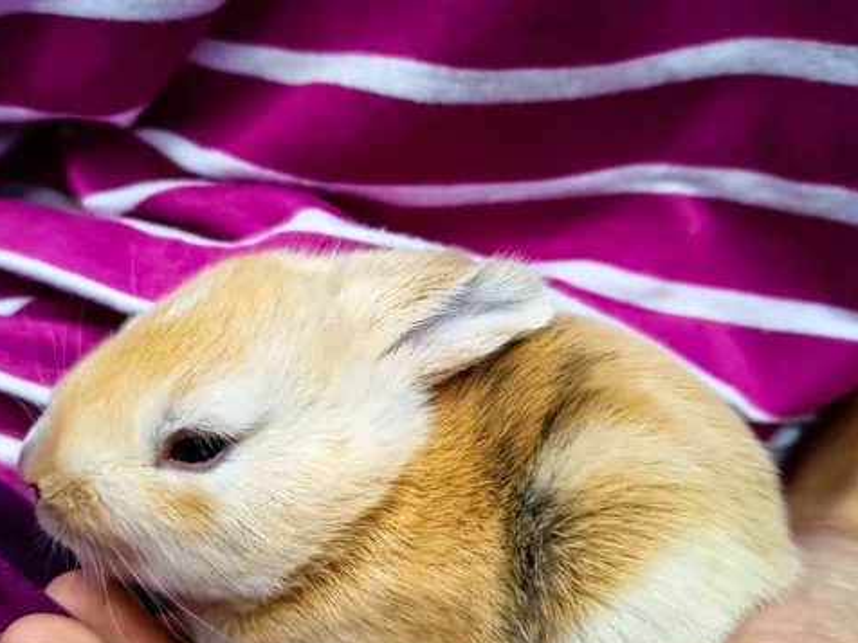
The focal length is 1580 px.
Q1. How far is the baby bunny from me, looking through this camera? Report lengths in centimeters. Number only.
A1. 22.9

